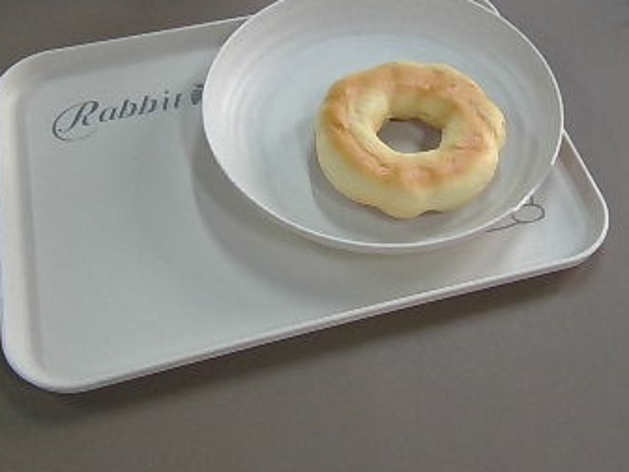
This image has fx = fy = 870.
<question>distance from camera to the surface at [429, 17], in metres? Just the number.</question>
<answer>0.532</answer>
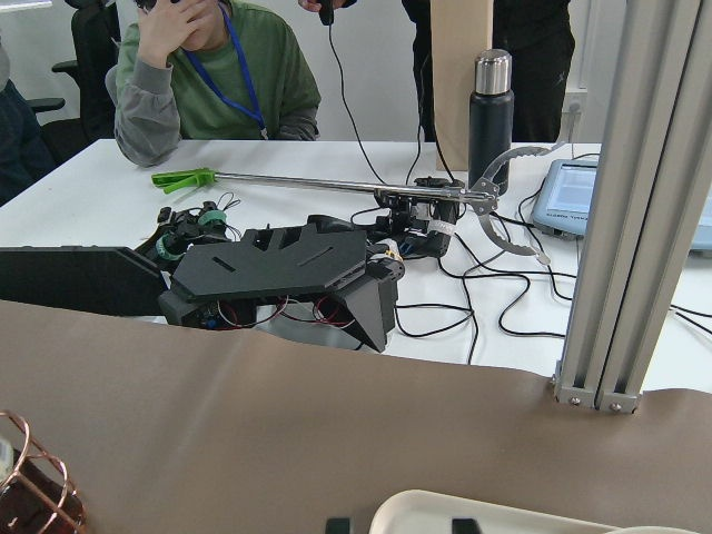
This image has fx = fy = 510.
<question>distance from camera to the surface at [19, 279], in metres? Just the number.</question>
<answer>0.722</answer>
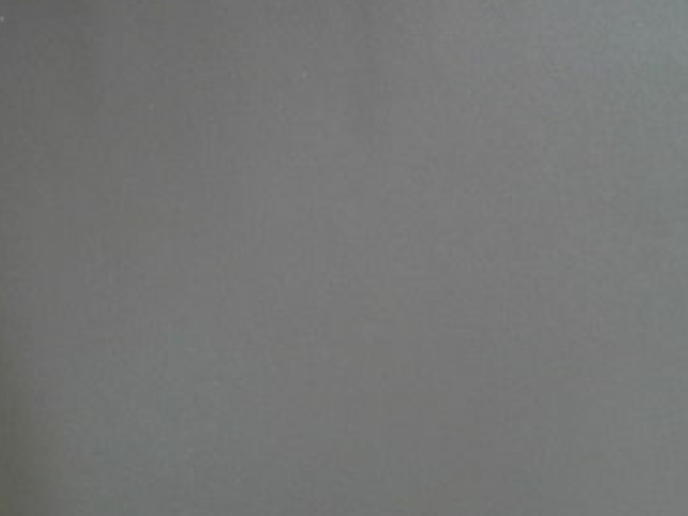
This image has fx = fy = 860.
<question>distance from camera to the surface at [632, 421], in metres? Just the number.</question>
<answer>0.362</answer>
